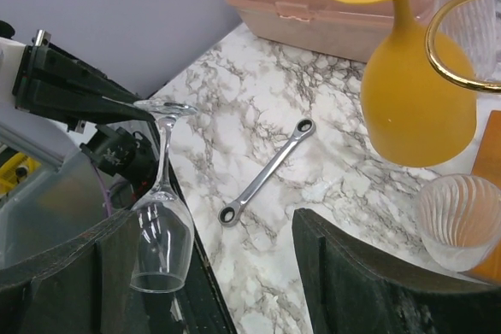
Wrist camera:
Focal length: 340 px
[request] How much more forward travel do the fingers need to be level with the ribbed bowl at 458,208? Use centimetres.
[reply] 5.2cm more.
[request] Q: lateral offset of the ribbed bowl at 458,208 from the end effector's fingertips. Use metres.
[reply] For the ribbed bowl at 458,208: 0.172m right.
